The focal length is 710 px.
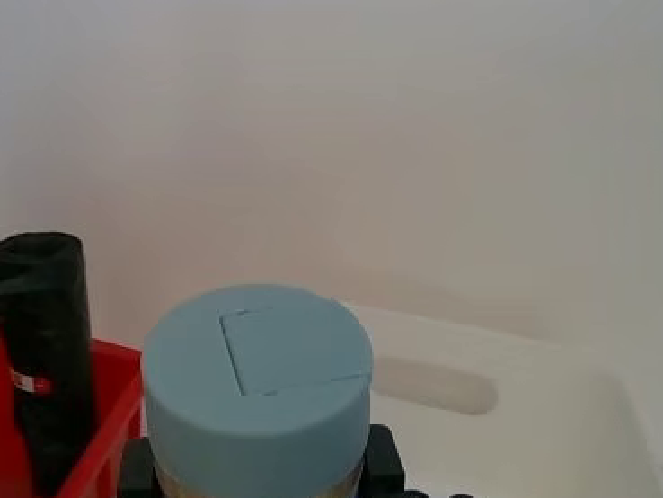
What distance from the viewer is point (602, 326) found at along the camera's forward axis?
18.85 inches

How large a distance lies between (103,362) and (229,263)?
0.121 meters

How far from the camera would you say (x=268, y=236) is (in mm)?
494

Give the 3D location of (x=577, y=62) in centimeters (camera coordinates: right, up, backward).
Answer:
(13.6, 10.5, -41.3)

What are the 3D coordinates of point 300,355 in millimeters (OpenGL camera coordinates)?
(-6, -21, -139)

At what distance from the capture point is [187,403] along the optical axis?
125 millimetres

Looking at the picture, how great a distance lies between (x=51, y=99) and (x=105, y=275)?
5.49 inches

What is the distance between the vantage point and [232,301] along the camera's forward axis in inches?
5.81

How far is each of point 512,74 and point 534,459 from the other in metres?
0.225

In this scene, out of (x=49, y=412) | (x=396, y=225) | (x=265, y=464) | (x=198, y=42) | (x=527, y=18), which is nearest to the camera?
(x=265, y=464)

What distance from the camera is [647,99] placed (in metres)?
0.416

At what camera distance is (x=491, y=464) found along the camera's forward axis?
0.445 meters

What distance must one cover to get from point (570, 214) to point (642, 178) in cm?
4.4

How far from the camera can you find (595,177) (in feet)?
1.441

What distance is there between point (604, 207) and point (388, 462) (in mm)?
338

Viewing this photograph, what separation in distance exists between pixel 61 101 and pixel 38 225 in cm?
10.4

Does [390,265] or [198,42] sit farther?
[390,265]

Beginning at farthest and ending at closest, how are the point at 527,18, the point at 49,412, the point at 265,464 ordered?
the point at 527,18
the point at 49,412
the point at 265,464

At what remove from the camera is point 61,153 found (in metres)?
0.492

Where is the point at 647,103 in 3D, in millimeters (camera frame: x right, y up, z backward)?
(175, 82, -417)

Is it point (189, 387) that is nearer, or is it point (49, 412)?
point (189, 387)

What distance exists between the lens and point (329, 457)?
13.1 cm

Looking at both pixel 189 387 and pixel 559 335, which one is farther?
pixel 559 335
